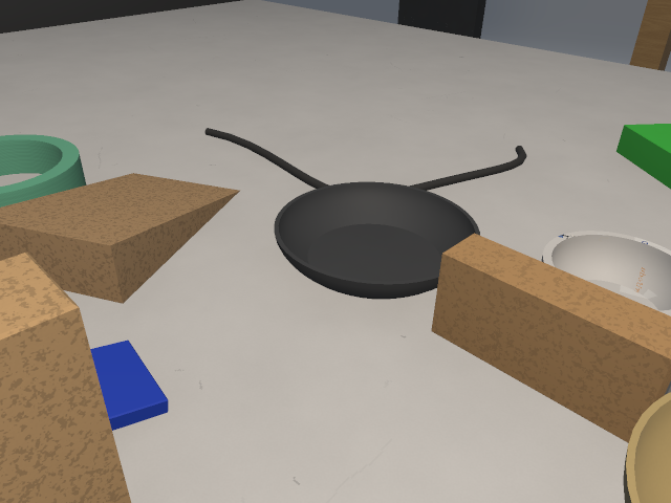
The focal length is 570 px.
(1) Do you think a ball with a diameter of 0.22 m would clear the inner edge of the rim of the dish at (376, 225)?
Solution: No
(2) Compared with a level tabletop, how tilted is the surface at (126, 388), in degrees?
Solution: 10
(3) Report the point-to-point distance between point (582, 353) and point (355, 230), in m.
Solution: 0.15
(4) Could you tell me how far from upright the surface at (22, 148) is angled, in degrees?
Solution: 0
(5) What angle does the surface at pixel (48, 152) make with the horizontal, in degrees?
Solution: 90
